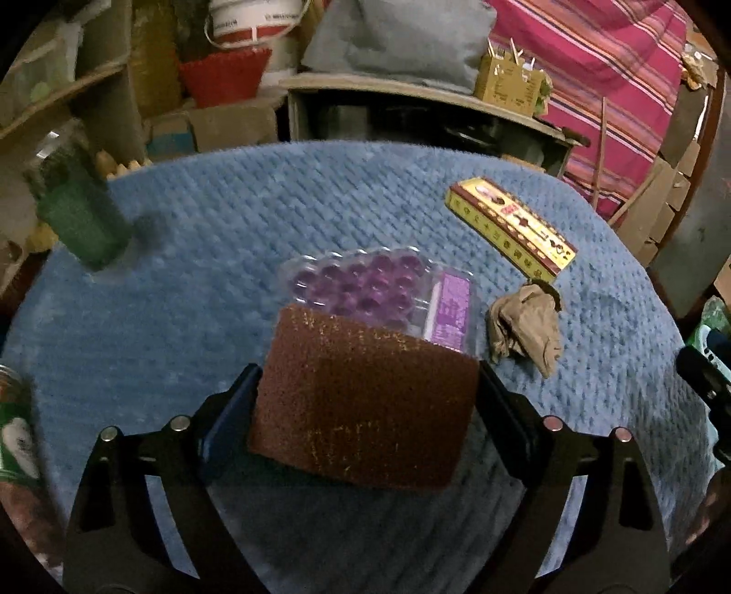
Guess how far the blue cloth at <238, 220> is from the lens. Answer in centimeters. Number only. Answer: 20.5
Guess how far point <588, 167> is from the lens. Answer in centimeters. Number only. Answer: 93.0
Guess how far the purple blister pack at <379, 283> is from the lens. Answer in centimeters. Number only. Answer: 16.8
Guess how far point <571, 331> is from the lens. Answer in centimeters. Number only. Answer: 16.2
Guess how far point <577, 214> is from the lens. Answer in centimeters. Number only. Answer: 26.9
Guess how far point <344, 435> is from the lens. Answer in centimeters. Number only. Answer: 9.2
